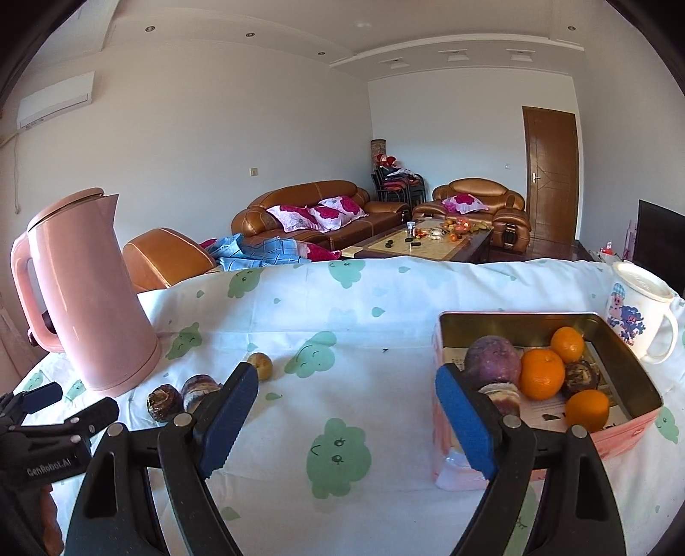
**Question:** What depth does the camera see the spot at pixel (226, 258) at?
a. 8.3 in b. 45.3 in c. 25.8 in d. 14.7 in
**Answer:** b

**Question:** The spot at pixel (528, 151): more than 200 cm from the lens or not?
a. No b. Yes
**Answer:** b

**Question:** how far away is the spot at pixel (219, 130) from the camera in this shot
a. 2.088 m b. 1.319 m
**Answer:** a

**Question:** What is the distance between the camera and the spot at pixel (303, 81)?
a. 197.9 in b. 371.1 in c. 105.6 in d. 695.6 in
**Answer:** c

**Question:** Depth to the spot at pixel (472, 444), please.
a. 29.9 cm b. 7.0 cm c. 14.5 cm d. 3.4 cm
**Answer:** b

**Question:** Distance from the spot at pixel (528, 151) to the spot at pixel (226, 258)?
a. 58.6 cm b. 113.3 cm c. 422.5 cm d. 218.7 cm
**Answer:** c

